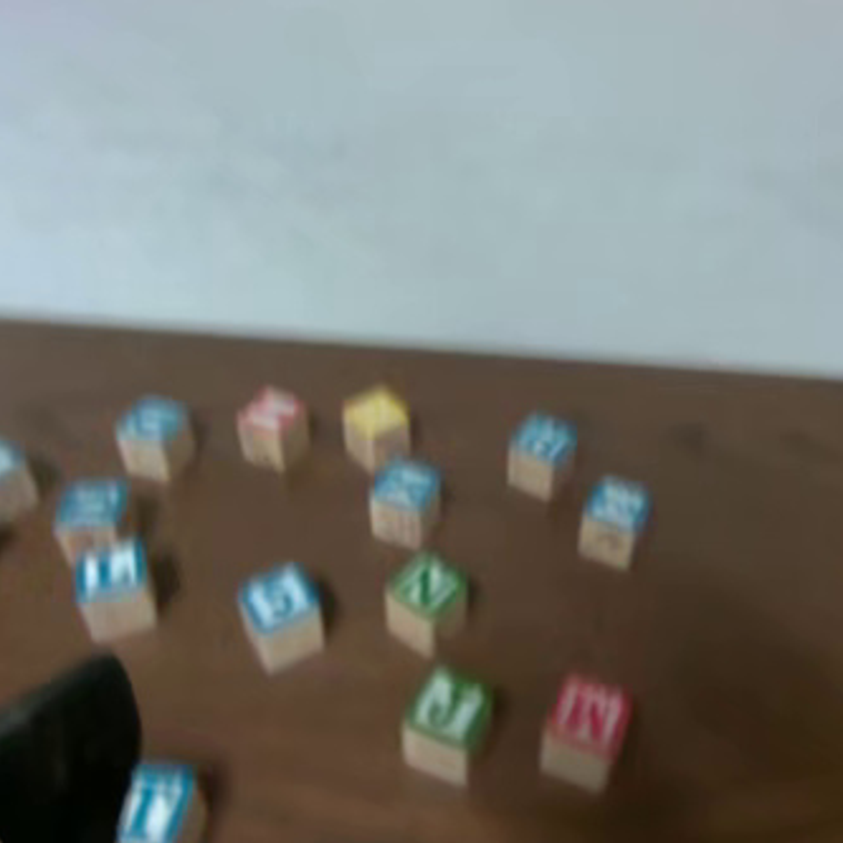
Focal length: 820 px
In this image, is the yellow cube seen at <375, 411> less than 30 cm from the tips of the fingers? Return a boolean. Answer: false
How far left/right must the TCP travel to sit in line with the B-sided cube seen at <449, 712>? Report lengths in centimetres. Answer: 3.5 cm to the left, more or less.
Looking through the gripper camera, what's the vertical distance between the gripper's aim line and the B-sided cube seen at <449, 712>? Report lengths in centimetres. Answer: Go 19.6 cm down.
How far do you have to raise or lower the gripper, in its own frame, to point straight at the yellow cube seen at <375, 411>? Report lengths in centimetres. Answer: Shift 14.1 cm down.
